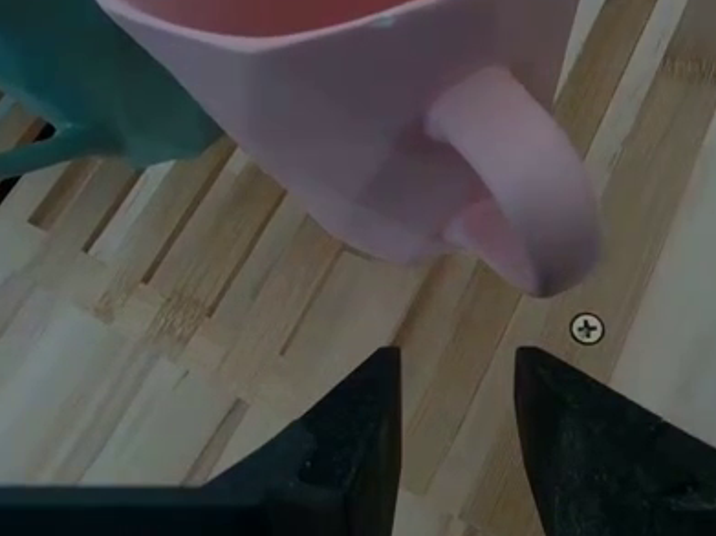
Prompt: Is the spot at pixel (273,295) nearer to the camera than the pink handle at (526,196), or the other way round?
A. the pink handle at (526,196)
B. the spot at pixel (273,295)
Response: A

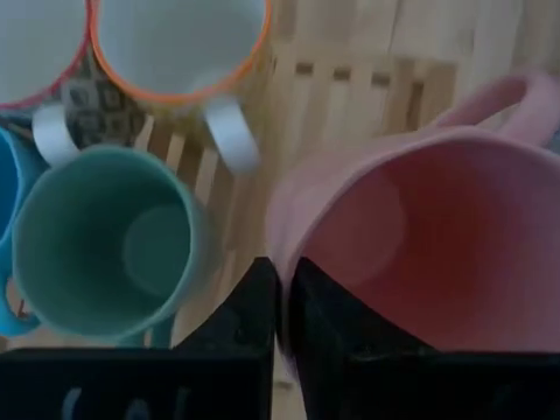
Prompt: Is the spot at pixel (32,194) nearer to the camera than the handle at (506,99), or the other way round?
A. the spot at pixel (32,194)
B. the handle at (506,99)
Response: B

